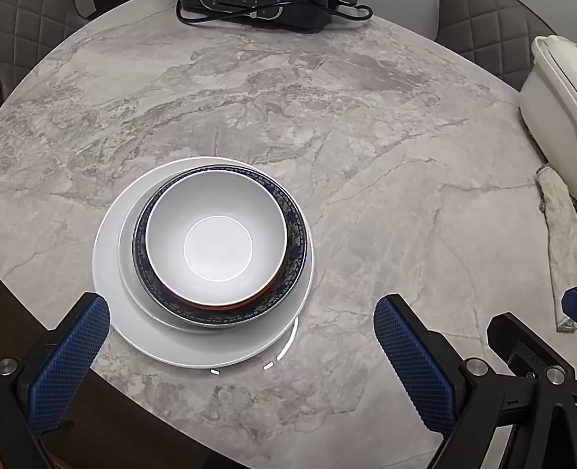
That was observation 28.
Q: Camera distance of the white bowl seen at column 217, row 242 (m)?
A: 0.278
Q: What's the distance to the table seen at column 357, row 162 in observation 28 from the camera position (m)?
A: 0.401
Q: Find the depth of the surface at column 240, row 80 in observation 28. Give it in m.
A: 0.437
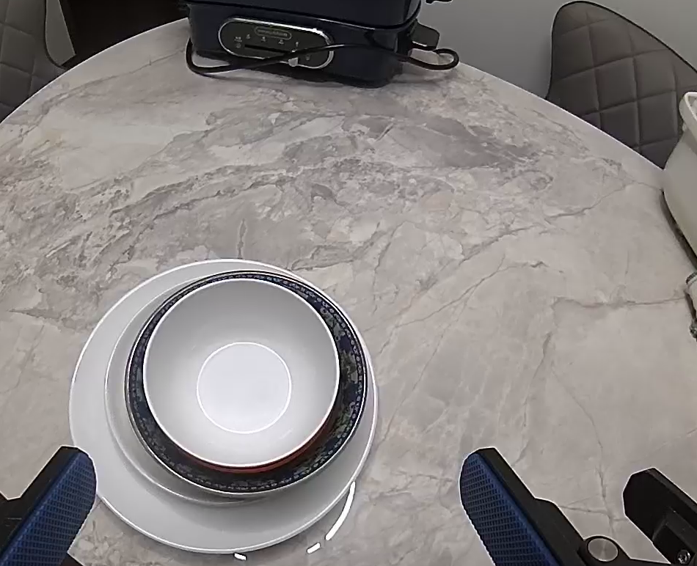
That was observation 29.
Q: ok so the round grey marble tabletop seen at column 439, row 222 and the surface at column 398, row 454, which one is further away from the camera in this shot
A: round grey marble tabletop seen at column 439, row 222
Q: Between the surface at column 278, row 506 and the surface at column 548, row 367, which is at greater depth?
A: surface at column 548, row 367
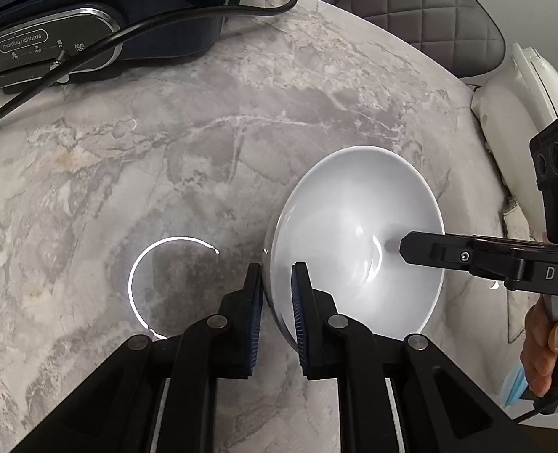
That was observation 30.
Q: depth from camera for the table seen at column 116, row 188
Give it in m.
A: 0.147
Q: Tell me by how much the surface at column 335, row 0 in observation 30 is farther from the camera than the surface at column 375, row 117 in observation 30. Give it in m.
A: 0.240
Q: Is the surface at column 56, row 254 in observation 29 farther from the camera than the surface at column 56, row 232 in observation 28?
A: yes
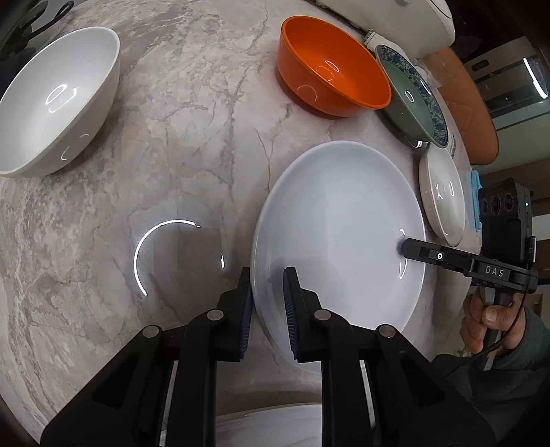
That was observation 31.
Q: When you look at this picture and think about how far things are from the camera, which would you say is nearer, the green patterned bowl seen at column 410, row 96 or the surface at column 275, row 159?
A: surface at column 275, row 159
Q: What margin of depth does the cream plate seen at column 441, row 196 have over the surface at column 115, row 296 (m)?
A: 0.150
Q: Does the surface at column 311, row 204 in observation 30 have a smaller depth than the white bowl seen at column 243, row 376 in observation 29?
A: yes
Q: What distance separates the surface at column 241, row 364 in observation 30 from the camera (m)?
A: 0.069
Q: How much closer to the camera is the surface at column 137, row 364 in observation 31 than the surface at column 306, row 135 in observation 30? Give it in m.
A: 0.155
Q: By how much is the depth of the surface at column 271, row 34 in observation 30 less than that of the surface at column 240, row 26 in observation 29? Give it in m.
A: 0.291
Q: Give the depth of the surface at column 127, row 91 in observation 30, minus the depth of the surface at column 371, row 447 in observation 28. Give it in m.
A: -0.116
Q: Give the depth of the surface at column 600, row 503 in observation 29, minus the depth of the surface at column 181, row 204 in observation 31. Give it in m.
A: 0.186
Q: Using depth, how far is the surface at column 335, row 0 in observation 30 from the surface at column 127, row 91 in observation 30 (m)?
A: 0.641
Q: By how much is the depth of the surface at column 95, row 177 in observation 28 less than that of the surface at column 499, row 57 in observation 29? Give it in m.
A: 0.604
